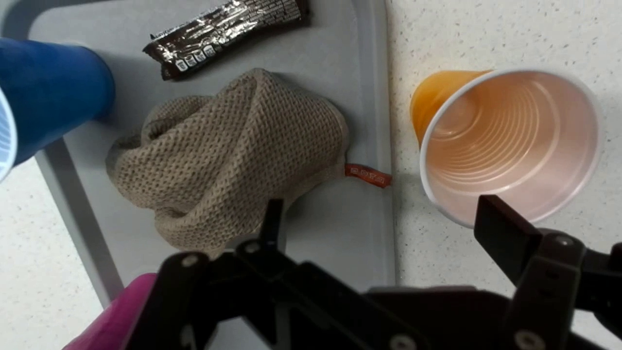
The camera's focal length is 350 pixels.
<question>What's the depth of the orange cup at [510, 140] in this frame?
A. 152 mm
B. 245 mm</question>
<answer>B</answer>
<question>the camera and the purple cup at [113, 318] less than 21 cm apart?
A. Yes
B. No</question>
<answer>B</answer>
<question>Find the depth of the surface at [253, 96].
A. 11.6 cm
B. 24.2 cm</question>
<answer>B</answer>
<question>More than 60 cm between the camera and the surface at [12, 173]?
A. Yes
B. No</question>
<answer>B</answer>
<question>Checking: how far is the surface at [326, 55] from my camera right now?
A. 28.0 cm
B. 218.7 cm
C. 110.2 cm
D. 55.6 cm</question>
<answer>A</answer>
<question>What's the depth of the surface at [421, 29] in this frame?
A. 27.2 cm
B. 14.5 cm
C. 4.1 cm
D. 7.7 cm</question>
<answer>A</answer>
